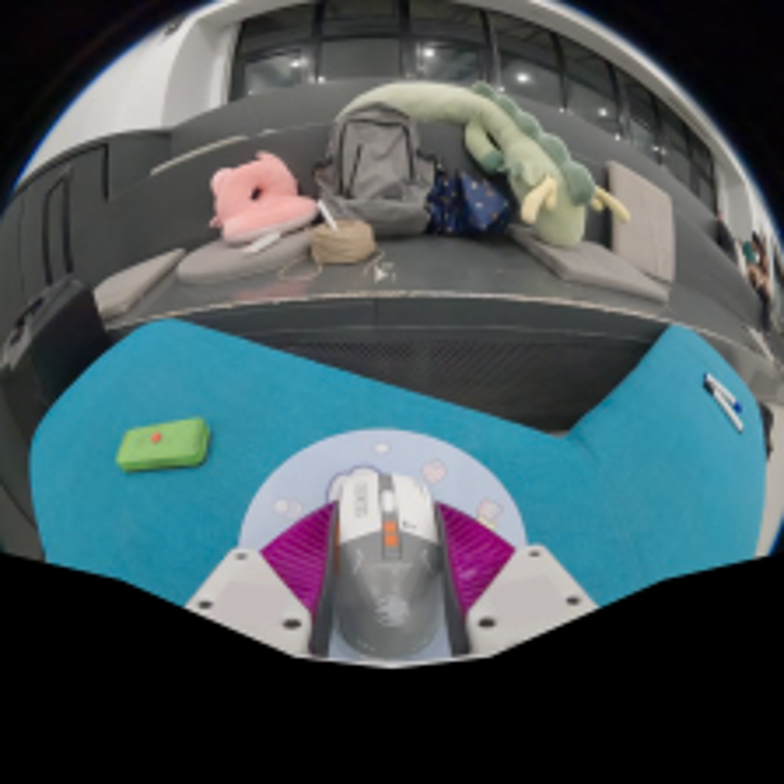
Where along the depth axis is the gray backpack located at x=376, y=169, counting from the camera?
~67.6 centimetres
